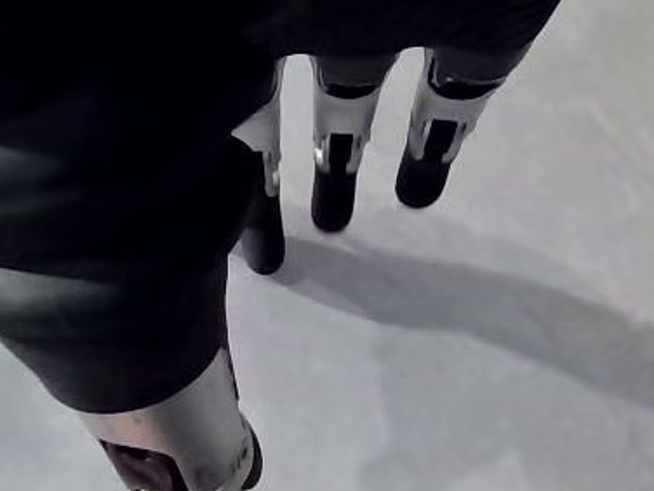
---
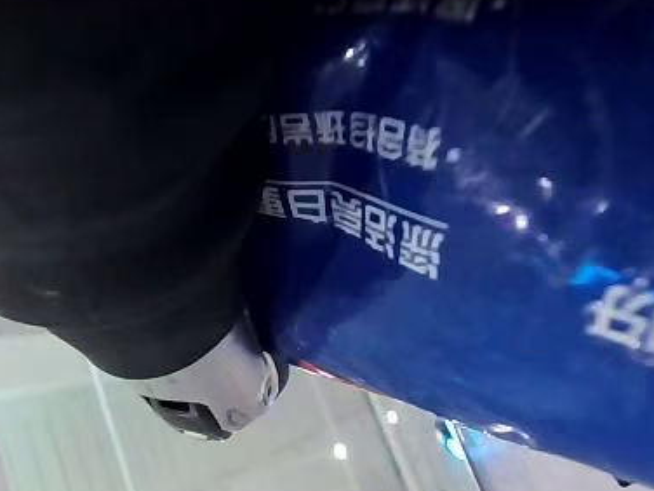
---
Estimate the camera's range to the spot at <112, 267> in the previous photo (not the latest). Approx. 5.1 cm.
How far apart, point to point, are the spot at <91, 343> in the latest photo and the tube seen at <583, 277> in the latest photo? Approx. 6.6 cm.
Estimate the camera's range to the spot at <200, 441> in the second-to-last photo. Approx. 7.1 cm.
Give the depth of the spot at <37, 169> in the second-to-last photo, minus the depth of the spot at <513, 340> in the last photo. -2.6 cm.
